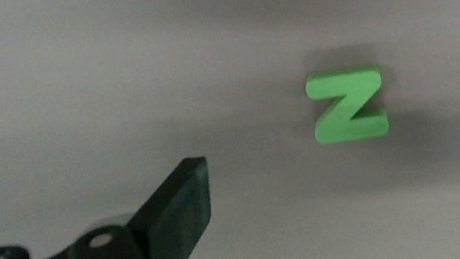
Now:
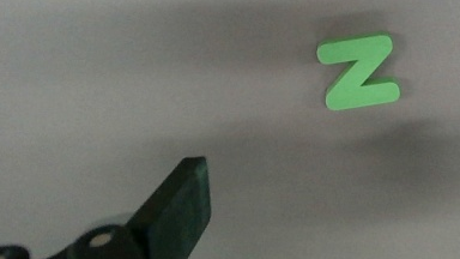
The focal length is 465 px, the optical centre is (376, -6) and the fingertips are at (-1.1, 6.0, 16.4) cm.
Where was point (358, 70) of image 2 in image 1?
[347, 105]
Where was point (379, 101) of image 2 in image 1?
[368, 134]
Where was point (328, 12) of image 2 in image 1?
[318, 42]
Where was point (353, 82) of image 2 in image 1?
[343, 116]
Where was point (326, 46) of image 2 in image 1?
[314, 81]
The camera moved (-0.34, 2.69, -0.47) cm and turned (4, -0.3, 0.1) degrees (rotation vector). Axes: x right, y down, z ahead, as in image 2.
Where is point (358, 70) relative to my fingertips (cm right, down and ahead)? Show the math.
Same point in image 1: (347, 105)
Lens distortion: small
Corrected for the turn = (347, 105) rotated by (-4, 0.3, -0.1) degrees = (349, 140)
Shift in y = 140 - 70 = 70 px
Pixels from centre = 140 - (-6) = 146 px
Depth = (focal length × move down - pixels from centre × move ahead) / shift = (465 × 2.69 - 146 × (-0.47)) / 70 = (1250.85 - (-68.62)) / 70 = 1319.47 / 70 = 18.8 cm
Right of the camera = (x - centre x) × depth / focal length = (358 - 376) × 18.8 / 465 = -0.7 cm
Down from the camera = (y - centre y) × depth / focal length = (70 - (-6)) × 18.8 / 465 = 3.1 cm
Offset = (right, down, depth) - fingertips = (-0.7, 3.1, 18.8) - (-1.1, 6.0, 16.4) = (0.4, -2.9, 2.4) cm
If I closed now, would that point be between the fingertips? no
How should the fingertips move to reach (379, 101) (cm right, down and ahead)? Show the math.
Same point in image 1: (368, 134)
Lens distortion: small
Corrected for the turn = (368, 134) rotated by (-4, 0.3, -0.1) degrees = (371, 170)
Shift in y = 170 - 101 = 69 px
Pixels from centre = 170 - (-6) = 176 px
Depth = (focal length × move down - pixels from centre × move ahead) / shift = (465 × 2.69 - 176 × (-0.47)) / 69 = (1250.85 - (-82.72)) / 69 = 1333.57 / 69 = 19.3 cm
Right of the camera = (x - centre x) × depth / focal length = (379 - 376) × 19.3 / 465 = 0.1 cm
Down from the camera = (y - centre y) × depth / focal length = (101 - (-6)) × 19.3 / 465 = 4.4 cm
Offset = (right, down, depth) - fingertips = (0.1, 4.4, 19.3) - (-1.1, 6.0, 16.4) = (1.2, -1.6, 2.9) cm
If I closed now, would that point be between the fingertips? no
